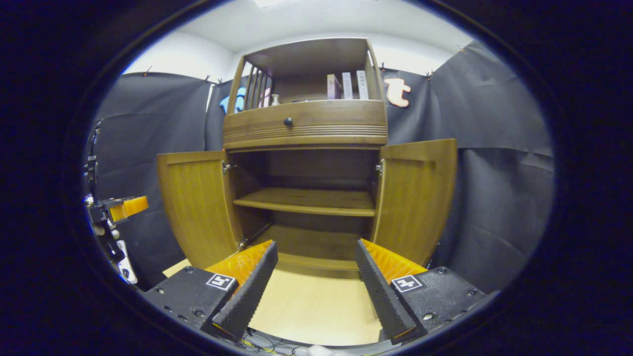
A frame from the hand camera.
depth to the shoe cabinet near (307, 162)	839 millimeters.
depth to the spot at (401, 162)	294 millimeters.
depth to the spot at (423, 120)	859 millimeters.
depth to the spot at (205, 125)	961 millimeters.
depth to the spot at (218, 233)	503 millimeters.
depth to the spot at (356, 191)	740 millimeters.
